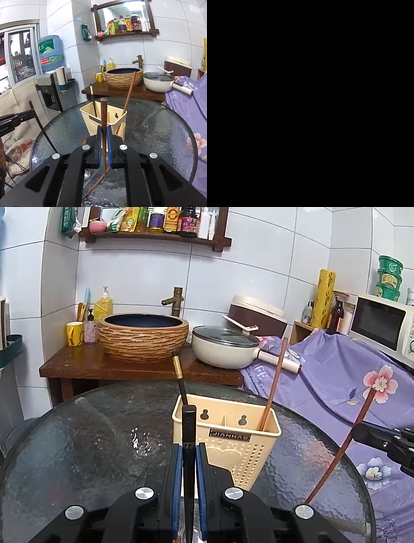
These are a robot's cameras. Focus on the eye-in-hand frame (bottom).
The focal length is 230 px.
i need the depth for the spot at pixel (323, 390)
Answer in millimeters. A rough figure will do.
Answer:
about 841 mm
Okay, the spot at pixel (205, 427) versus the black chopstick near (189, 475): which one's closer to the camera?
Answer:
the black chopstick near (189, 475)
Can you tell how much farther the camera is from the spot at pixel (200, 217) than from the cream utensil basket near (239, 449)? Answer in millimeters. A rough figure will do.
Answer:
about 644 mm
How far from the camera would you say the spot at pixel (317, 370) is? Answer in millimeters. A rough figure will do.
Answer:
about 932 mm
